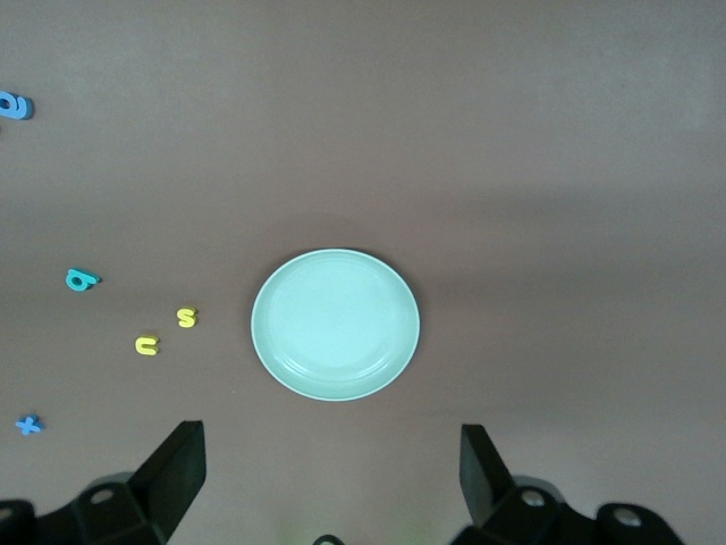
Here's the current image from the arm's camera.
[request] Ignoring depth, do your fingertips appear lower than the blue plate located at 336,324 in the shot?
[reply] Yes.
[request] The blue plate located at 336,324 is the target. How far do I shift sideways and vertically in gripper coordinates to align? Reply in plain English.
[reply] It's 0.9 inches left and 1.8 inches down.
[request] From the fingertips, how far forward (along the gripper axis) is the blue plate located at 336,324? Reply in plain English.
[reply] Still 14.8 inches.
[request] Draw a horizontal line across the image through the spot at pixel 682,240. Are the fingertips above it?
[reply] No.
